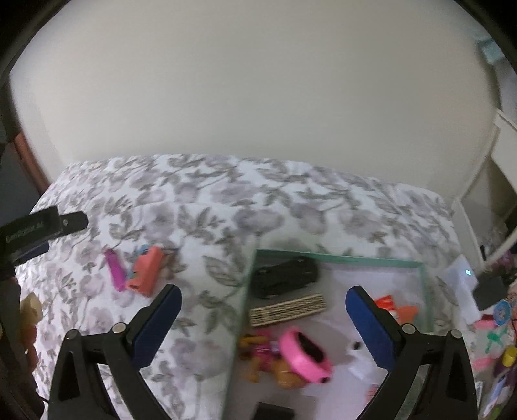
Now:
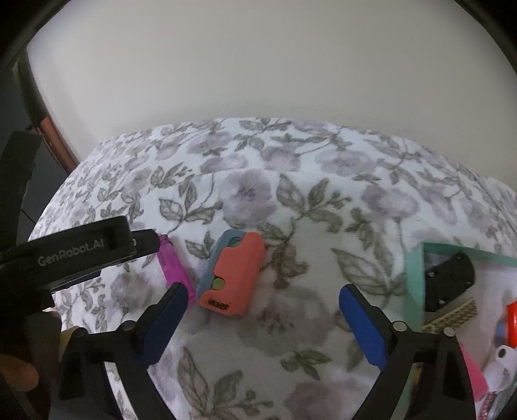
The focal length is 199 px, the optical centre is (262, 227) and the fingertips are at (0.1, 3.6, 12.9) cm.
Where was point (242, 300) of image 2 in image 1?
[146, 285]
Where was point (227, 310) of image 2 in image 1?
[138, 290]
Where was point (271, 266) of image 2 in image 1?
[167, 266]
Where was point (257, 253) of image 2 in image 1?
[157, 258]
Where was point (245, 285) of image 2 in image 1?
[148, 276]
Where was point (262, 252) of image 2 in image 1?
[162, 258]
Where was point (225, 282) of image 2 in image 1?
[137, 274]
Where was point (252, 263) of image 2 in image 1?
[154, 264]
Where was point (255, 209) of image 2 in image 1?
[163, 230]
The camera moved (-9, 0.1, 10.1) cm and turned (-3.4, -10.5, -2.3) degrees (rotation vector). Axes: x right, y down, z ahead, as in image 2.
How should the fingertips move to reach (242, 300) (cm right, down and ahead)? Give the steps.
Same point in image 1: (146, 285)
Lens distortion: too large to triangulate
Depth ≈ 13.4 cm
Right of the camera ≈ -1.4 cm
Down from the camera ≈ 5.2 cm
From the fingertips = (right, down, depth) - fingertips = (-1.4, 5.2, 13.4) - (0.1, 3.6, 12.9) = (-1.5, 1.6, 0.5) cm
If I closed now, would that point be between the fingertips? maybe
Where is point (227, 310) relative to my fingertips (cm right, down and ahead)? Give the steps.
Same point in image 1: (138, 290)
Lens distortion: too large to triangulate
Depth ≈ 12.7 cm
Right of the camera ≈ -2.4 cm
Down from the camera ≈ 5.7 cm
From the fingertips = (right, down, depth) - fingertips = (-2.4, 5.7, 12.7) - (0.1, 3.6, 12.9) = (-2.5, 2.1, -0.2) cm
If I closed now, would that point be between the fingertips? no
